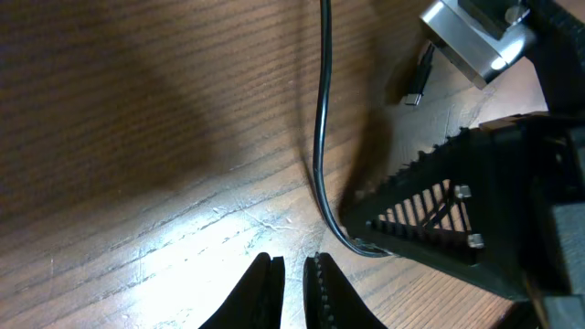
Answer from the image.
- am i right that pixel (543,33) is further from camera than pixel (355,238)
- No.
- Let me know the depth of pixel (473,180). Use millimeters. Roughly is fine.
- 111 millimetres.
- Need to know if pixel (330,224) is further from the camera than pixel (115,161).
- Yes.
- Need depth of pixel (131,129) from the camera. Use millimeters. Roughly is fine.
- 116 millimetres.
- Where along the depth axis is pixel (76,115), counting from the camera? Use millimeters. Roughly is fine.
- 108 millimetres.
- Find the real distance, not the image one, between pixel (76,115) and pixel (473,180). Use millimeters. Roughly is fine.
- 150 millimetres.
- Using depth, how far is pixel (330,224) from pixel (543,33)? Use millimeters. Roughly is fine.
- 119 millimetres.
